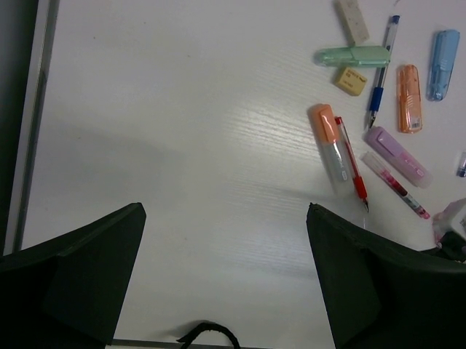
Scanning the photo from left to right, which object comes up first: the red ballpoint or the blue marker at x=447, y=40?
the red ballpoint

Suppose the planner mirrors the frame horizontally. Which side, right or left, holds the blue marker at x=447, y=40?
left

If a spotlight crossed the photo starting at the right edge, would it light the orange cap at x=328, y=134 after or before lighting the centre?
before

If horizontal pixel positions are counted from the image's right edge, is the red ballpoint's value larger or smaller than the gripper's?
smaller

Which of the blue marker at x=447, y=40 or the pink marker at x=369, y=159 survives longer if the picture is cropped upward from its bottom?
the blue marker

